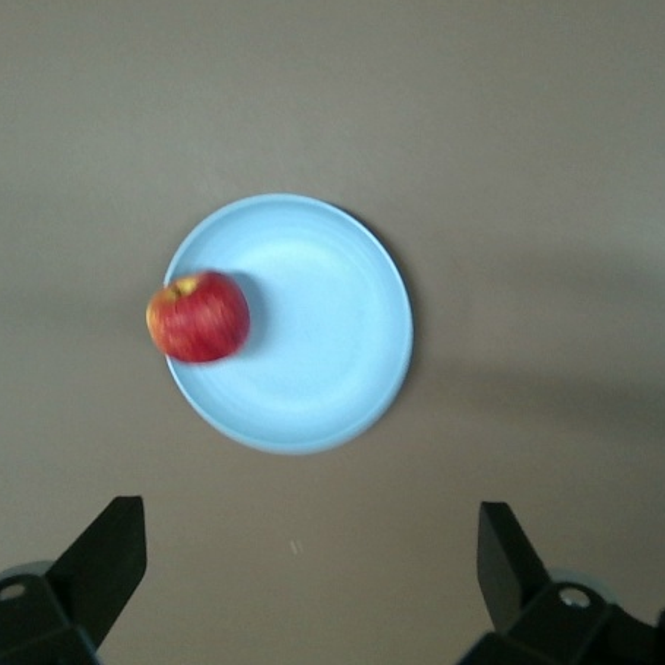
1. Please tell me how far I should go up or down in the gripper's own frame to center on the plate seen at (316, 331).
Go 2.8 cm up.
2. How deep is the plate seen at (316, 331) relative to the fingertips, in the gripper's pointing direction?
Close to 29.3 cm.
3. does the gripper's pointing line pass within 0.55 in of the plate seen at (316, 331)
No
